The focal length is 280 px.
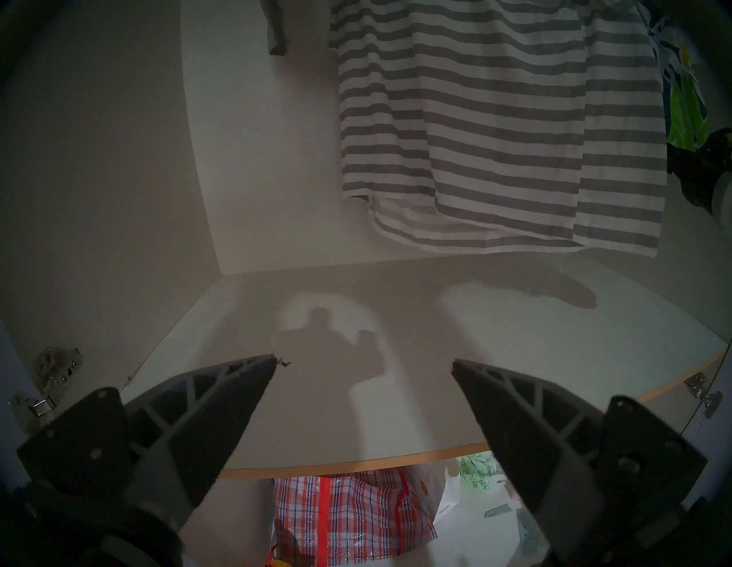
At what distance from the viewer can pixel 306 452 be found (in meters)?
0.25

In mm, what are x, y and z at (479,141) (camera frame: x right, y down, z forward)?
(153, -188, 352)

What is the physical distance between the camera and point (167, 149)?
1.513 feet

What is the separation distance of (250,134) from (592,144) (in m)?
0.61

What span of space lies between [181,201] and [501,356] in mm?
628

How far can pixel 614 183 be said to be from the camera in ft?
0.95

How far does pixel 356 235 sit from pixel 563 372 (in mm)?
505

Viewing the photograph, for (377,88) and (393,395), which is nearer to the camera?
(393,395)

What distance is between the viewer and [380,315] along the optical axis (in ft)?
1.57

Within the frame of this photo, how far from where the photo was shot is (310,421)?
0.928 feet

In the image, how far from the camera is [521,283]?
56.0 centimetres

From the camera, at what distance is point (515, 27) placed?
276 millimetres

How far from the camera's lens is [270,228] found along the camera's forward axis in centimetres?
65.1

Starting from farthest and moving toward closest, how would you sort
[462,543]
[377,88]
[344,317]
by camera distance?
[462,543], [344,317], [377,88]

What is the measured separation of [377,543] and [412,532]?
3.99 inches

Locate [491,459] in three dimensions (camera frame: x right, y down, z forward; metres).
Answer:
(0.441, 0.614, 0.878)

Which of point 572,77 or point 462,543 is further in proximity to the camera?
point 462,543

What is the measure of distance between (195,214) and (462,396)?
24.04 inches

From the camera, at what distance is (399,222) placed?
1.409 ft

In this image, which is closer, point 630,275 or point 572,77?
point 572,77

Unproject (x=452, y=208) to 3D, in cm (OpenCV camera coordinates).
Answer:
(12.4, -10.3, 38.3)

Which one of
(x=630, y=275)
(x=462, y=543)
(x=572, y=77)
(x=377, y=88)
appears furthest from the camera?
(x=462, y=543)

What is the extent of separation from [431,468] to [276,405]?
62.8 cm
